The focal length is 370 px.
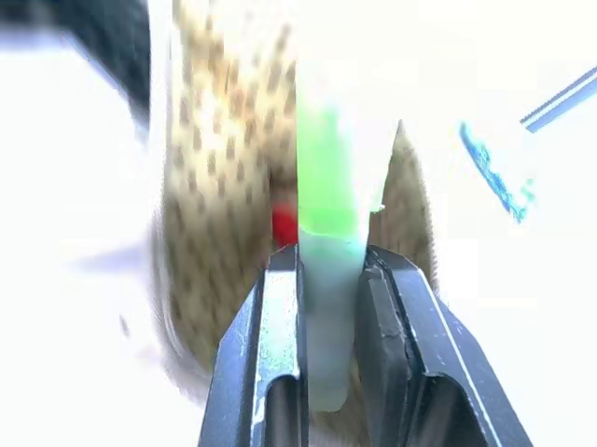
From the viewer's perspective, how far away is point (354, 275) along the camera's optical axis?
0.081m

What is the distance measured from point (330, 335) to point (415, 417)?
32mm

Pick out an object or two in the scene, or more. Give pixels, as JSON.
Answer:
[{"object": "slimmer marker", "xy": [285, 223]}]

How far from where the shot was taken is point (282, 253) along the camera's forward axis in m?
0.083

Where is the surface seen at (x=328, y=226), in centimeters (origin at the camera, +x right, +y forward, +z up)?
(0.7, 7.6, -0.1)

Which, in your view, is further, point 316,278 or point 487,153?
point 487,153

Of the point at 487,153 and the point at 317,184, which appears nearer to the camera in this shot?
the point at 317,184

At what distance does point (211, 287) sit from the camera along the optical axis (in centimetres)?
15.1

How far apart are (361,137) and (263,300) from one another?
36mm

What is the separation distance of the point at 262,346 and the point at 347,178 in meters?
0.035

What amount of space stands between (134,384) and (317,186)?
114 millimetres

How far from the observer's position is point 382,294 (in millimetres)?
69

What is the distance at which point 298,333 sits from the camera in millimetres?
63

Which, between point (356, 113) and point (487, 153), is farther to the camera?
point (487, 153)

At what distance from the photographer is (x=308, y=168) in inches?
2.88

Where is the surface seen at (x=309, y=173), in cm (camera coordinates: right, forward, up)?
(0.3, 7.4, 1.0)

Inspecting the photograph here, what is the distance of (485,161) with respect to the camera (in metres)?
0.452

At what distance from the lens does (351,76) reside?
0.067m
